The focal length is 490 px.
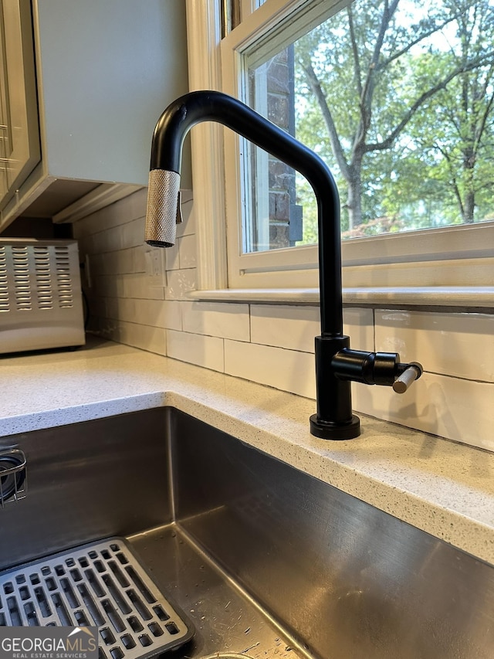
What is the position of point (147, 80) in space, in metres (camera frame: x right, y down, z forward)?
(-0.22, -0.54, 1.07)

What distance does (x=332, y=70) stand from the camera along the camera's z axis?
0.88m

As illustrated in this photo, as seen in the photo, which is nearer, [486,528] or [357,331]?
[486,528]

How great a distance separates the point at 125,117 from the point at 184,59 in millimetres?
212

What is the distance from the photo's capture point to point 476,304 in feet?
1.78

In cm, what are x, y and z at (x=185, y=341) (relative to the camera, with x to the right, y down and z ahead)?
(-15, 3, 122)

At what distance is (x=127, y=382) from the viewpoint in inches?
39.9

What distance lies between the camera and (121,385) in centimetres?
98

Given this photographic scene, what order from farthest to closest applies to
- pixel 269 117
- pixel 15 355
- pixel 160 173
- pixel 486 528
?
pixel 15 355
pixel 269 117
pixel 160 173
pixel 486 528

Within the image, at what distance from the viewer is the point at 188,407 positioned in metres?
0.87

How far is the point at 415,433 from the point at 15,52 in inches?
42.7

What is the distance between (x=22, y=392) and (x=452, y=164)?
840mm

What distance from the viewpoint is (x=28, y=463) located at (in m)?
0.85

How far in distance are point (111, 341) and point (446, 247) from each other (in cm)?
130

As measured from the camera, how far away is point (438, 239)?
67cm

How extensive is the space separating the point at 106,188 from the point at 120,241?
0.23 metres

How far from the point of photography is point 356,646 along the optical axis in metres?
0.61

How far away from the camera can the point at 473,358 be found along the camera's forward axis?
1.89ft

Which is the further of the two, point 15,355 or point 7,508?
point 15,355

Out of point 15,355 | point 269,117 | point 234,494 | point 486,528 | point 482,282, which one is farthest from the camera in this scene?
point 15,355

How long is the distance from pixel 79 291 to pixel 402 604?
1234 mm

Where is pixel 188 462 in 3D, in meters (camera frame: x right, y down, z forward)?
(-0.11, 0.26, 0.96)

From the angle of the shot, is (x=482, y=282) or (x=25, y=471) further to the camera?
(x=25, y=471)
